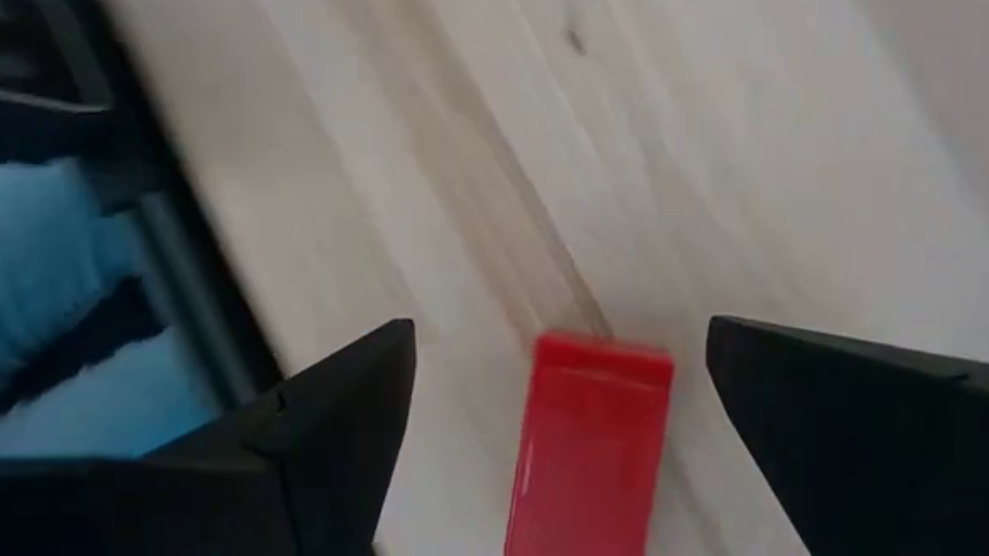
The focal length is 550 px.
What's the spacing between the jaw tips and the red plug-shaped block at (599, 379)? In inches, please. Leave out the unit.

1.2

